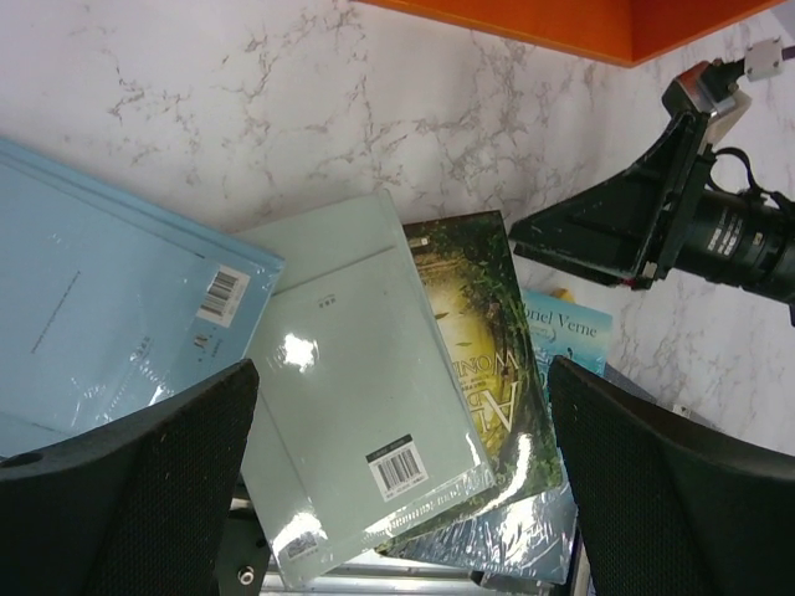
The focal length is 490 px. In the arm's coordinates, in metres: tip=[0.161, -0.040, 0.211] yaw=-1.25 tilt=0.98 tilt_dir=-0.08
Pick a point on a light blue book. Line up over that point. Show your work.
Light blue book: at (131, 301)
Spot straight below the gripper: (262, 329)
Gap right in the picture ≈ -0.072 m
Gap up in the picture ≈ 0.018 m
Picture right, in the arm's axes = (cos(yaw), sin(yaw)) = (cos(-1.25), sin(-1.25)) = (0.315, -0.949)
Picture up, in the arm's axes = (-sin(yaw), cos(yaw)) = (0.949, 0.315)
Move = gap right · picture right + gap up · picture up = -0.072 · (0.315, -0.949) + 0.018 · (0.949, 0.315) = (-0.006, 0.074) m
New position = tip + move = (0.161, -0.040) + (-0.006, 0.074) = (0.155, 0.034) m
Length of the move = √((-0.006)² + 0.074²) = 0.074 m
Lined up already (within 0.02 m)? 0.074 ≥ 0.02, so no
